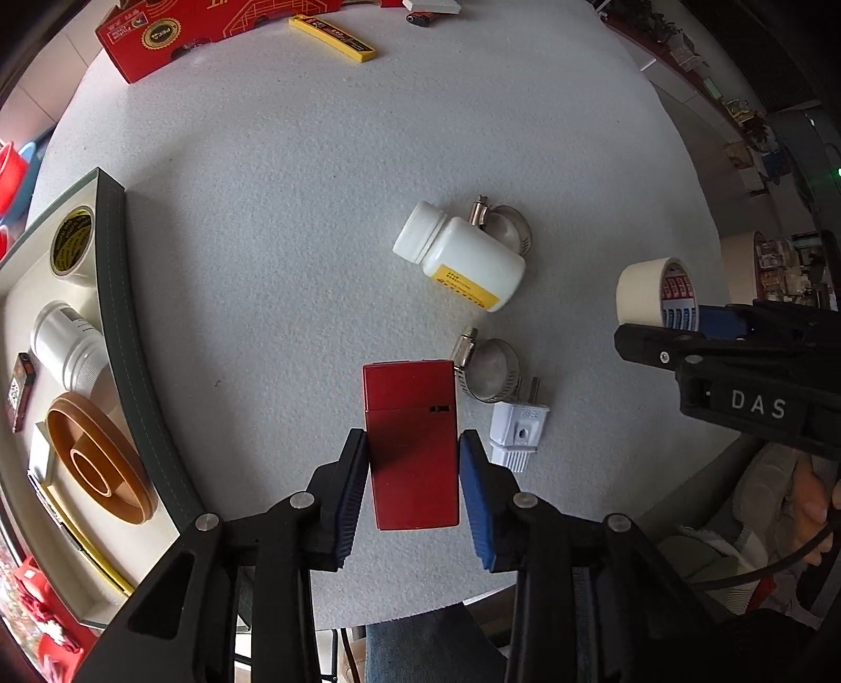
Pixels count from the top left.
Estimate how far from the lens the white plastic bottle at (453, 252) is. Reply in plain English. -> The depth of the white plastic bottle at (453, 252) is 16.8 cm.
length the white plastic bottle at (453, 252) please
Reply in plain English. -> The longest side of the white plastic bottle at (453, 252) is approximately 7.2 cm.
